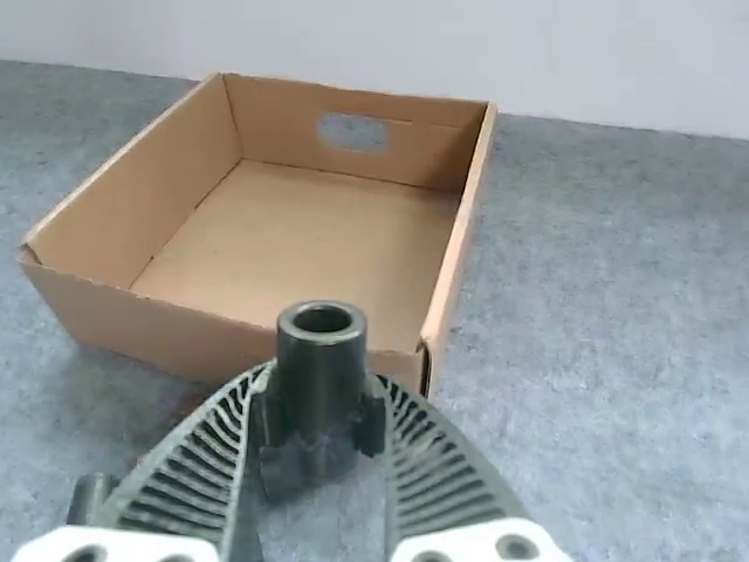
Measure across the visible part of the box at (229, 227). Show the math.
Real span ≈ 18.5 cm
Opposite edges: (55, 208), (461, 253)
Span in pixels = √((461 - 55)² + (253 - 208)²) = 408 px
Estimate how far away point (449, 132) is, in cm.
32.8
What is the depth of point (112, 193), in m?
0.274
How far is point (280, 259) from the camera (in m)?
0.327
